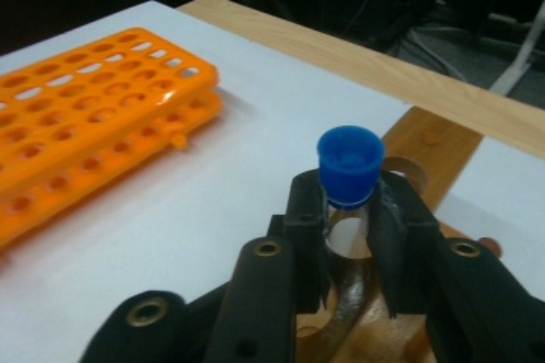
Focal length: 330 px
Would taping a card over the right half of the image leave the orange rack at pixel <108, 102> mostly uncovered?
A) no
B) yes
B
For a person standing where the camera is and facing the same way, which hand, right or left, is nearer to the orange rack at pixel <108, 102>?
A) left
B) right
A
